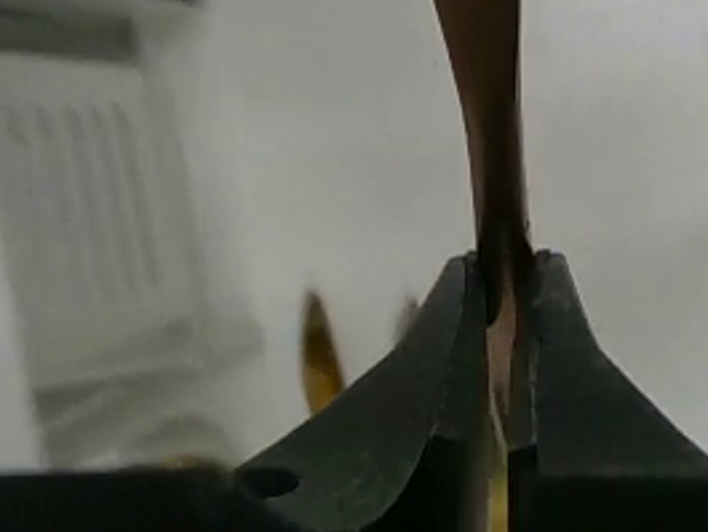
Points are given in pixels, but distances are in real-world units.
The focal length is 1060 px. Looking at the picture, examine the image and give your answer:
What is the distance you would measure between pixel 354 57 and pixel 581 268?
0.098m

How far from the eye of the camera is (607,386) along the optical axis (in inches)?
3.74

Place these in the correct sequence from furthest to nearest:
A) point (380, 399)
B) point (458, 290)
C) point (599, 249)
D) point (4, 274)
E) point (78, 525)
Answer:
point (599, 249) → point (4, 274) → point (458, 290) → point (380, 399) → point (78, 525)

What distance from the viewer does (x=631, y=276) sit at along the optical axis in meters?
0.322

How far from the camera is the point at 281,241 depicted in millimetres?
350

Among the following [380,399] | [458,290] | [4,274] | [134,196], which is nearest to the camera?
[380,399]

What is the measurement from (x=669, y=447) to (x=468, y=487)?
0.051ft

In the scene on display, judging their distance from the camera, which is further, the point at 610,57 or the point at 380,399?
the point at 610,57

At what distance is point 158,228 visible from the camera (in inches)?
12.39

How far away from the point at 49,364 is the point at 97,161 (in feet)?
0.194

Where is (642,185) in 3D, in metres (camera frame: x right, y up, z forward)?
(0.089, 0.024, 0.318)

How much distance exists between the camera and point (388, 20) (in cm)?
33.2

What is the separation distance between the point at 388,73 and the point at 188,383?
0.120 m

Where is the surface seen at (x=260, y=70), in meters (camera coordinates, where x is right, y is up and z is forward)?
(-0.029, 0.063, 0.345)

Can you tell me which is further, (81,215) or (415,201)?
(415,201)

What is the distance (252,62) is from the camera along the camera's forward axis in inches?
13.59

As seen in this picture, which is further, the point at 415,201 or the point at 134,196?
the point at 415,201

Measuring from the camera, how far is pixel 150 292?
0.305 meters

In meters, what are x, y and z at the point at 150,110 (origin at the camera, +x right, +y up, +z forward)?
(-0.058, 0.046, 0.320)

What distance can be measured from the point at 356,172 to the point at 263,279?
0.152 feet

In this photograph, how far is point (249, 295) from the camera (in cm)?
35.5

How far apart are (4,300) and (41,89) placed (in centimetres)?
5.4

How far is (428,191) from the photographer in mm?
335
